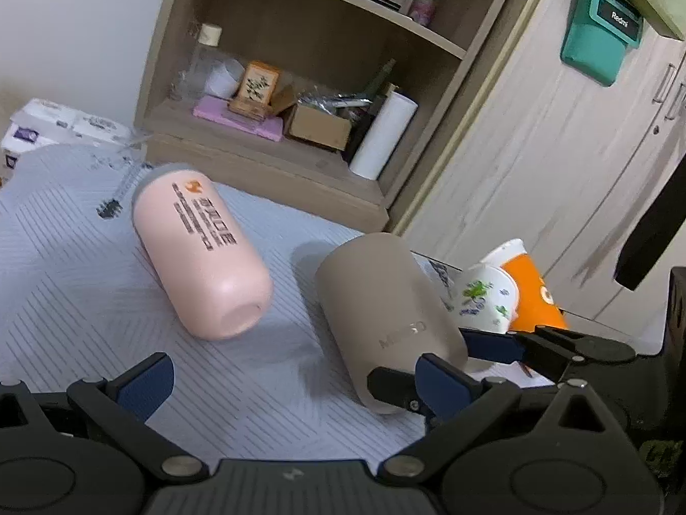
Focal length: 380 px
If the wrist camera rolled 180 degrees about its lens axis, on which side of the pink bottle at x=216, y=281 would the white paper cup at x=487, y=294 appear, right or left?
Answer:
left
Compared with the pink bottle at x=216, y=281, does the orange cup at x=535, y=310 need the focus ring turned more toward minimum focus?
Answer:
no
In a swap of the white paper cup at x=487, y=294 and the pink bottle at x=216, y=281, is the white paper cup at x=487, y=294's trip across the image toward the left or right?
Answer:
left
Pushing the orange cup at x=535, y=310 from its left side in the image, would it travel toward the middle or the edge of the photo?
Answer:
the edge
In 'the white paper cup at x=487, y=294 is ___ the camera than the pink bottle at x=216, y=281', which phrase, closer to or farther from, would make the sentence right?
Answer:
farther from
